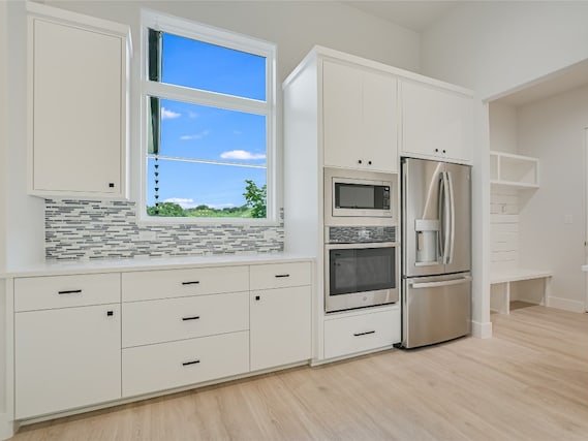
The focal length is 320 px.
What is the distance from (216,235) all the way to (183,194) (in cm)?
46

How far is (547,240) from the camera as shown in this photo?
14.1ft

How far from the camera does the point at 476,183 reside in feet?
10.1

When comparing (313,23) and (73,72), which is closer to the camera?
(73,72)

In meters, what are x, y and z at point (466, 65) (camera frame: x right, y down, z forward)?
(1.76, -1.58, 3.21)

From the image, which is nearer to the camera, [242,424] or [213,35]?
[242,424]

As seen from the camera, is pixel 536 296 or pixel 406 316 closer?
pixel 406 316

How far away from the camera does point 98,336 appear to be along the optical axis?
6.11 feet

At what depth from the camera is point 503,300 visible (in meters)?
3.95

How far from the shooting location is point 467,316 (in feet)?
10.0

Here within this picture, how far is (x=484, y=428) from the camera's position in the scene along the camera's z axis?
1687 millimetres

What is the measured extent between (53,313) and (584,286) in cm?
536

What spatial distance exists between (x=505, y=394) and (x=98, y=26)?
3.54m

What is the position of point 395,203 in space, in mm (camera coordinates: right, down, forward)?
(875, -143, 2728)

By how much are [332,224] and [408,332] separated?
1187mm

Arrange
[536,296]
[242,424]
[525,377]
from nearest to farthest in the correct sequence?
[242,424]
[525,377]
[536,296]

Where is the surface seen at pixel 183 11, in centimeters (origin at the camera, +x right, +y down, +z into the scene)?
(-92, -175, 269)

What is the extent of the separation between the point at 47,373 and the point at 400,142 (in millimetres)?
2914

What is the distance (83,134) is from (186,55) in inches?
50.0

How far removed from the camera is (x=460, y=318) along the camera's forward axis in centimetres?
299

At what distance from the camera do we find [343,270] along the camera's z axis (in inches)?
98.9

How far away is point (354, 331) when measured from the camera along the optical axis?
256 cm

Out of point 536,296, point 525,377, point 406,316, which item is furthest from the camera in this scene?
point 536,296
